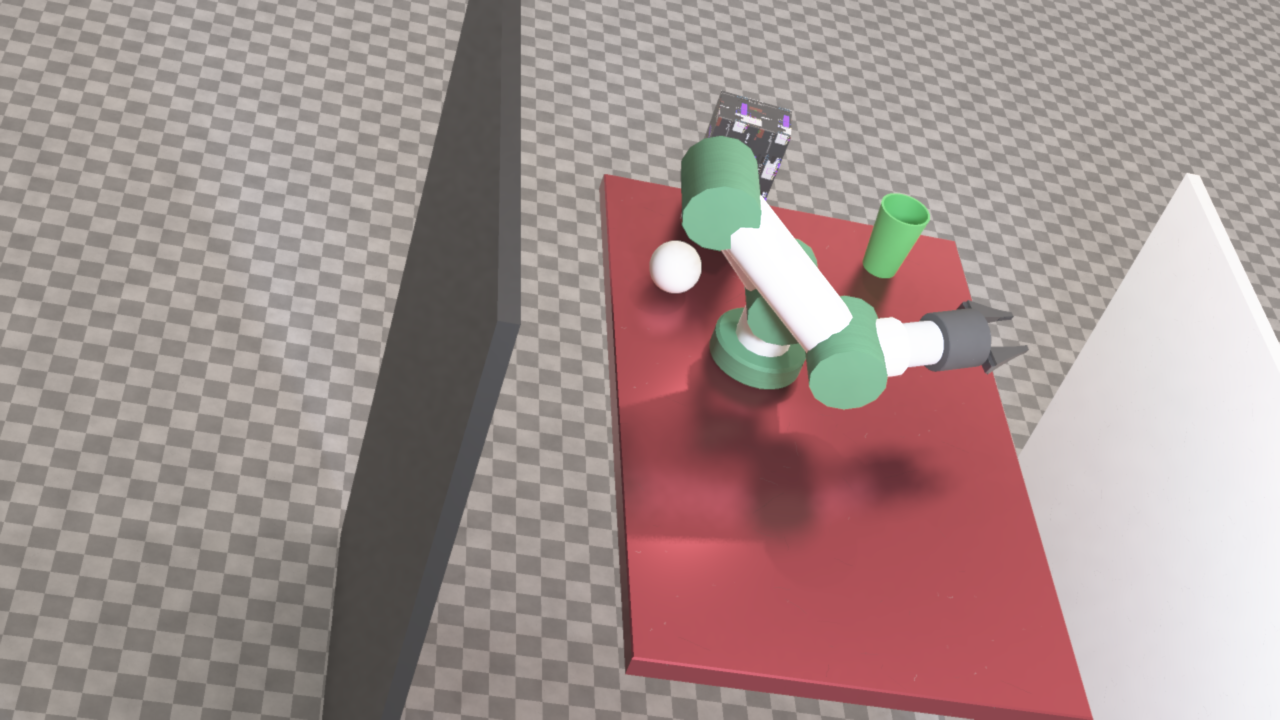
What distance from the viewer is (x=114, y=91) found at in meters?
3.598

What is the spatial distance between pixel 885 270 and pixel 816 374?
0.420m

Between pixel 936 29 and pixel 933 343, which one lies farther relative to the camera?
pixel 936 29

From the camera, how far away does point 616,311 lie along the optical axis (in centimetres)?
220.5

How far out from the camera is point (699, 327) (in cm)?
222.7

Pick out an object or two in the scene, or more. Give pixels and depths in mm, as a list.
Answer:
- ball (675, 267): 2216 mm

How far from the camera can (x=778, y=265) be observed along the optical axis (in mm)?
2020

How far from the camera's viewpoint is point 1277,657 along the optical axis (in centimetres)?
208.3

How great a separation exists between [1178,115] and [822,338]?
121.59 inches

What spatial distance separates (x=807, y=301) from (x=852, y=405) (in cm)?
13.8

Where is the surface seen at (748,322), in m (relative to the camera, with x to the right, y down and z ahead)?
(0.130, -0.045, 2.108)

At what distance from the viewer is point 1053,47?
4877 mm

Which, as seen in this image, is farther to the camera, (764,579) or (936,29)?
(936,29)

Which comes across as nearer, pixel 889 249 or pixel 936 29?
pixel 889 249

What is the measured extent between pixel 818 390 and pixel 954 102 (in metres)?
2.623

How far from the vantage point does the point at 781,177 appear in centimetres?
403.3

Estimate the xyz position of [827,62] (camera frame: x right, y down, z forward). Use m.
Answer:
(0.479, -0.759, 4.476)

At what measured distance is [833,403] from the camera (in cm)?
206.0
